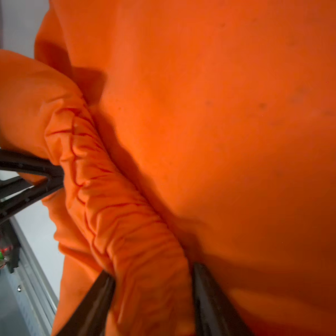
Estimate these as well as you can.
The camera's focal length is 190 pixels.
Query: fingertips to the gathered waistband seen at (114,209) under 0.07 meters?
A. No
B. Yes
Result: B
